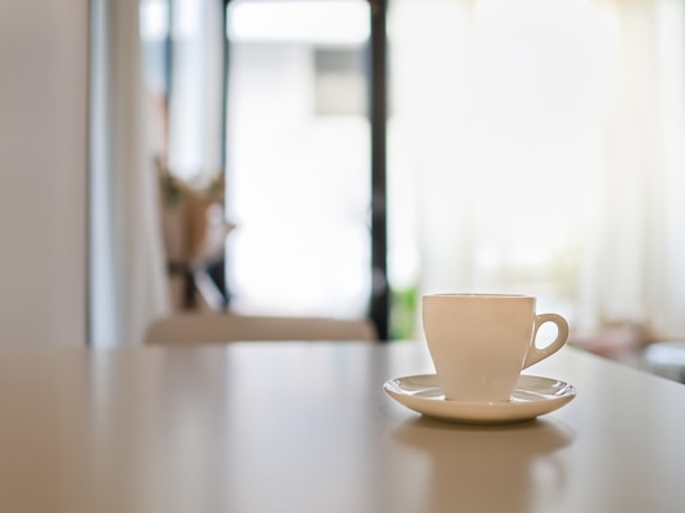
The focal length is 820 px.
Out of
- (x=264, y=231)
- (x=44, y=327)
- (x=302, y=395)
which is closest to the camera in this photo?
(x=302, y=395)

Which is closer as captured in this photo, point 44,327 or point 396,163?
point 44,327

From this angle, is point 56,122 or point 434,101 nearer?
point 56,122

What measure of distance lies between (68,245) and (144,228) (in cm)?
32

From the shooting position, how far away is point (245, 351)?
1097 millimetres

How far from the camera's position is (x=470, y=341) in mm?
597

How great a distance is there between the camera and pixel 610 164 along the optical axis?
13.9ft

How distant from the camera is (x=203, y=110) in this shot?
3.90 metres

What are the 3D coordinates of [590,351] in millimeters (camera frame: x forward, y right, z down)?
(3355, 1021, 390)

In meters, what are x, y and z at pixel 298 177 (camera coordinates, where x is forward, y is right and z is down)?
(4.05, -0.22, -0.39)

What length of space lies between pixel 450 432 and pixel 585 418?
0.41 ft

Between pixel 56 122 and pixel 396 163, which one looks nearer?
pixel 56 122

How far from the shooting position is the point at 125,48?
270cm

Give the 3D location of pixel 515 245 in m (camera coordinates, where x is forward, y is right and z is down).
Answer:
(4.25, 0.90, -0.06)

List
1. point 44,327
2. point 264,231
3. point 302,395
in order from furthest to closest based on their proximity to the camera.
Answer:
point 264,231
point 44,327
point 302,395

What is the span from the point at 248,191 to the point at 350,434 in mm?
3587

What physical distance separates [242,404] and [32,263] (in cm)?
154

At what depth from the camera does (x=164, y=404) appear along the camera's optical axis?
0.67 metres

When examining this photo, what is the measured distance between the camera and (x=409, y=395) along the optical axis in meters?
0.60

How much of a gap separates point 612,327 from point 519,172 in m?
0.91

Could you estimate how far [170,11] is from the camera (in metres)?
3.63

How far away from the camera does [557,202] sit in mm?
4240

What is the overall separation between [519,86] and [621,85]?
22.4 inches
